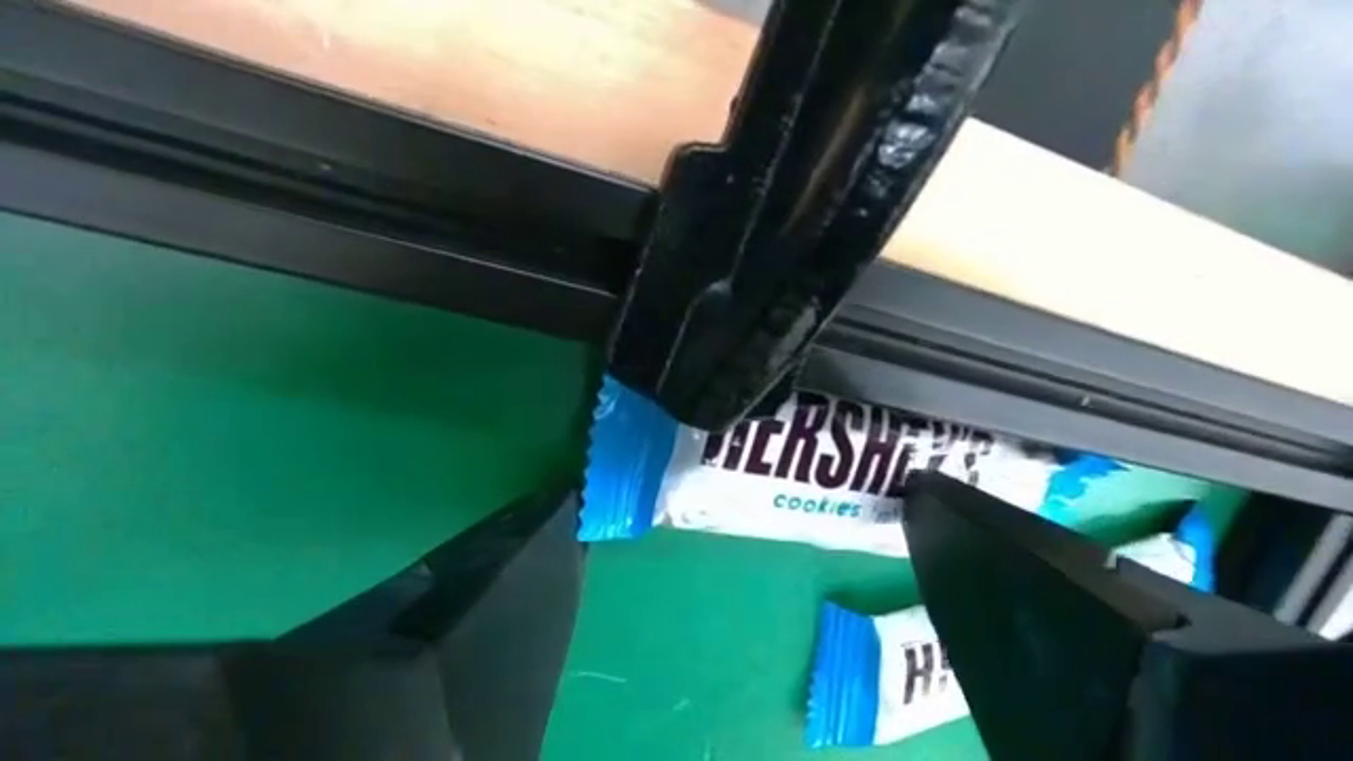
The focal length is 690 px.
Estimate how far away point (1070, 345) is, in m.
0.11
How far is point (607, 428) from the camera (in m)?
0.10
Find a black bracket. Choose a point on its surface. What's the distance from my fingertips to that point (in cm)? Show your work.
Where the fingertips would meet: at (757, 501), depth: about 10.9 cm
Black bracket: at (787, 199), depth: about 7.0 cm
Ahead = object depth - fingertip depth = 7.0 - 10.9 = -3.9 cm
Right of the fingertips: about -0.1 cm
Down from the fingertips: about -3.7 cm
Straight-line distance = sqrt(ahead^2 + right^2 + down^2) = sqrt((-3.9)^2 + (-0.1)^2 + (-3.7)^2) = 5.4 cm
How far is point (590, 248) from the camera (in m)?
0.09
